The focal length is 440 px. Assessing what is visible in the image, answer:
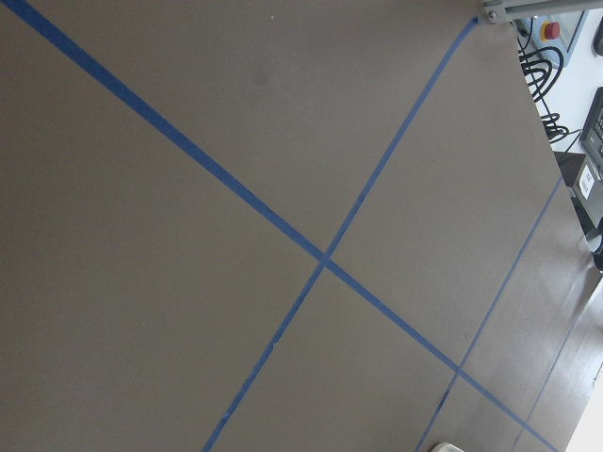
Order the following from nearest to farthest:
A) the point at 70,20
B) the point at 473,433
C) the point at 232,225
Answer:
the point at 70,20, the point at 232,225, the point at 473,433

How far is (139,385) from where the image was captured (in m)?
0.371

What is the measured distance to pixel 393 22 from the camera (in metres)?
0.452

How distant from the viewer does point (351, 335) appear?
1.724 ft

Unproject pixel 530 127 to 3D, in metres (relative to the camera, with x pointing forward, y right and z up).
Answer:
(0.672, 0.353, 0.155)

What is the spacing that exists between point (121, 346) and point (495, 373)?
2.269 ft

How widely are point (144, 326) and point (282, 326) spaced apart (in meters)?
0.145

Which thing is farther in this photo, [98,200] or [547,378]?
[547,378]

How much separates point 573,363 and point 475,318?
1.827ft

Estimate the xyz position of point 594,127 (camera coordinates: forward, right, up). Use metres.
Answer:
(1.035, 0.697, 0.239)

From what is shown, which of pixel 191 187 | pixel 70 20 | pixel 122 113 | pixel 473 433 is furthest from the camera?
pixel 473 433

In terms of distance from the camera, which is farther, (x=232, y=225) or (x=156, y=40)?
(x=232, y=225)

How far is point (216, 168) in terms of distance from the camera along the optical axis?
368mm

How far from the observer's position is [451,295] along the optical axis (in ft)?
2.115

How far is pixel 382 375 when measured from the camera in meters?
0.584

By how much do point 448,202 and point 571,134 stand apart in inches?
20.38

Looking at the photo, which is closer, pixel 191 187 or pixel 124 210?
pixel 124 210

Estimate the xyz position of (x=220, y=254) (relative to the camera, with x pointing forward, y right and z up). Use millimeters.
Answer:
(389, -73, -24)

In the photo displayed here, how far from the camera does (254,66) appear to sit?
14.48 inches

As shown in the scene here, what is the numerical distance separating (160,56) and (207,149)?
0.254ft

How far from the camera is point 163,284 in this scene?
1.191 feet

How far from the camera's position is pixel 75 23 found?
28.3cm

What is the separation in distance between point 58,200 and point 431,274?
46.5 cm
